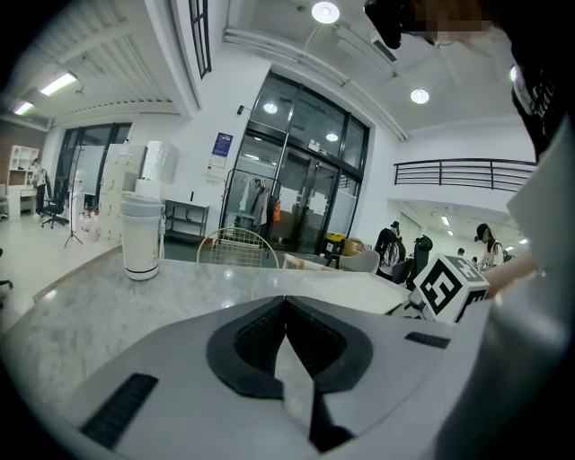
Question: How far into the scene is the spot at (287, 205), counting from the camera?
Answer: Roughly 315 centimeters.

Question: Judging from the image, how far is the spot at (408, 252) from the spot at (397, 144)?
Answer: Somewhere around 476 centimeters.

Question: What's the distance from my viewpoint to the spot at (261, 154)?
Answer: Its depth is about 268 centimeters.

Question: Work out how much farther the spot at (408, 252) lies from the camera than the spot at (330, 108) does.
Answer: Around 212 centimeters deeper.

